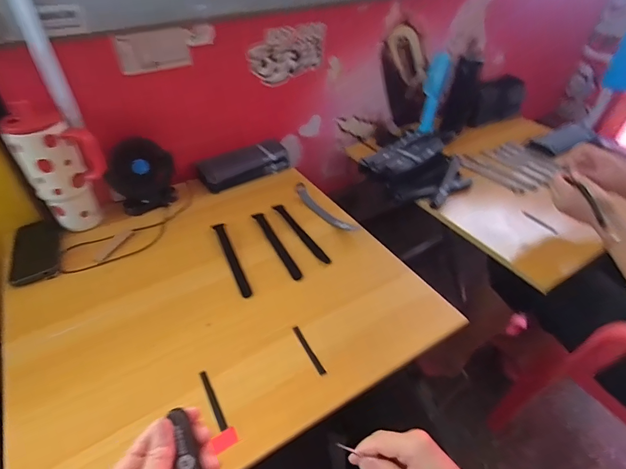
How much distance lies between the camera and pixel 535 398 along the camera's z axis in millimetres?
1022

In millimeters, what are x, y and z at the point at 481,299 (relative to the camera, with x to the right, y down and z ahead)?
(514, 199, 1115)

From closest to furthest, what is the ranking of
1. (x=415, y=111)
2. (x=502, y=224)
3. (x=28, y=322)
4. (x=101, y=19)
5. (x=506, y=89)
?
(x=28, y=322)
(x=101, y=19)
(x=502, y=224)
(x=415, y=111)
(x=506, y=89)

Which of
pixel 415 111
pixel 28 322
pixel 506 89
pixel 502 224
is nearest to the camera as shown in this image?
pixel 28 322

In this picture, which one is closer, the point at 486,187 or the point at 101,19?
the point at 101,19

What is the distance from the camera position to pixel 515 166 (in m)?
1.016

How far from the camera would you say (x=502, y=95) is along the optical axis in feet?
3.990

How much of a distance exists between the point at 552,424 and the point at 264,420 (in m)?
0.919

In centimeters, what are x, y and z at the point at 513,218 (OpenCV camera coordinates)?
(48.4, -3.9, 88.5)

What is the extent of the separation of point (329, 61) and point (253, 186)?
0.369m

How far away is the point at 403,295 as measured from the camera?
0.576 m

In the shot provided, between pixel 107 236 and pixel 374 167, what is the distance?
59.8 centimetres

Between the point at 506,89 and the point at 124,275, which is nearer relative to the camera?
the point at 124,275

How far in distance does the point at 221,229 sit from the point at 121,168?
0.761 ft

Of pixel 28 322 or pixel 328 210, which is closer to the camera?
pixel 28 322

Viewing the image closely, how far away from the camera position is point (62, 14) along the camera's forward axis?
551mm

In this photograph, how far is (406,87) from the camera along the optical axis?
3.344 feet

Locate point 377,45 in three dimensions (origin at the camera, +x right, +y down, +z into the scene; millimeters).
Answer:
(162, -477, 911)

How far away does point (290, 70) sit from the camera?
815 mm

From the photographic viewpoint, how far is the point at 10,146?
56.6 centimetres

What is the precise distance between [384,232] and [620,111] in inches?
35.84

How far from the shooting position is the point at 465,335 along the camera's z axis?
46.11 inches

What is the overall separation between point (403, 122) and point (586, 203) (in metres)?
0.583
